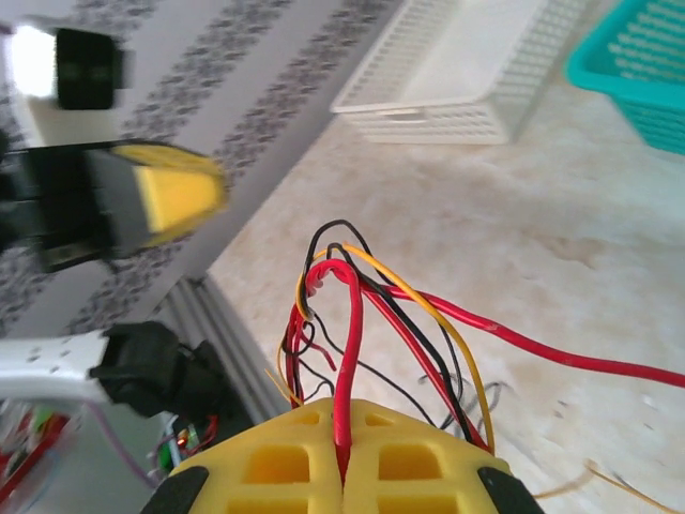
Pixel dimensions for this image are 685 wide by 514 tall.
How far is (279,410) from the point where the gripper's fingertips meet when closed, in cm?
39.2

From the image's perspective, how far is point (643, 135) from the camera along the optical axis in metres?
0.342

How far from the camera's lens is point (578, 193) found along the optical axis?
37.9cm

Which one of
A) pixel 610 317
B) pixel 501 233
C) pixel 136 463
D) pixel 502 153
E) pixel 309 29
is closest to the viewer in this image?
pixel 610 317

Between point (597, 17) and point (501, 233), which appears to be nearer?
point (501, 233)

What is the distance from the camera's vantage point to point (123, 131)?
2.136 ft

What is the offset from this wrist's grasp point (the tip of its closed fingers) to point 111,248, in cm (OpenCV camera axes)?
(-13.5, -4.3, 15.1)

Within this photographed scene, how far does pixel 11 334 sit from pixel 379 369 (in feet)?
2.052

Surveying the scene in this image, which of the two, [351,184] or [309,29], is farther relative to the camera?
[309,29]

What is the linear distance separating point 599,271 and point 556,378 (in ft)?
0.308

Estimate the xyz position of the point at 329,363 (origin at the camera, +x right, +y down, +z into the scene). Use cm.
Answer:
(-1.5, 10.9, 45.1)

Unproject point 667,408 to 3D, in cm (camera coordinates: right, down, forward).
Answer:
(20.4, 9.2, 26.2)

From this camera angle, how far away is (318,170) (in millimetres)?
689

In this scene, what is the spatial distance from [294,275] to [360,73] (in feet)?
1.002

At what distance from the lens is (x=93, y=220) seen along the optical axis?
0.782ft

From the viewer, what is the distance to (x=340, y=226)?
0.571 metres

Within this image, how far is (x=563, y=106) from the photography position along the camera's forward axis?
445 mm

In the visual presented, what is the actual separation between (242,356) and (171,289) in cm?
30.5

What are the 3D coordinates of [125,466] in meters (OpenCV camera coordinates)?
(-0.299, 0.282, 0.573)

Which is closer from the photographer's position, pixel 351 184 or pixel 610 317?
pixel 610 317

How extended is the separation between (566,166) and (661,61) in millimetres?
105

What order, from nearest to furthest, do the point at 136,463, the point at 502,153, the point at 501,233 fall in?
the point at 501,233 < the point at 502,153 < the point at 136,463

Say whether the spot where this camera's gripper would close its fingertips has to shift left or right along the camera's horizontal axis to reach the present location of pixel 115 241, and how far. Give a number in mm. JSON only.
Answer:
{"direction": "left", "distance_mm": 132}

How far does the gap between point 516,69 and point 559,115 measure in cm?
7.0

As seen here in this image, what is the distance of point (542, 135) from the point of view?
1.448ft

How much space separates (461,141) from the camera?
50.0cm

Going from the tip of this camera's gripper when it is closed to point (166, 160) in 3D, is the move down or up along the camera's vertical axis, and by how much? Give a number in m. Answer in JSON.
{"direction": "up", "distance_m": 0.090}
